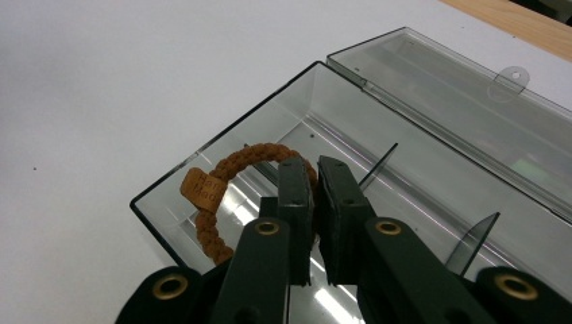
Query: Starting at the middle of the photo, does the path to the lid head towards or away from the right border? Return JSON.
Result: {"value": "towards"}
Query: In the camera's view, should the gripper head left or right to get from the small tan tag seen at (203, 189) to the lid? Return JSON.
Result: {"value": "right"}
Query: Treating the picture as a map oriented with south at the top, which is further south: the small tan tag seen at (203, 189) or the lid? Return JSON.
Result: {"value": "the lid"}
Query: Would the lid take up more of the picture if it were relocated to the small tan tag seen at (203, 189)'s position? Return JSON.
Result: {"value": "yes"}
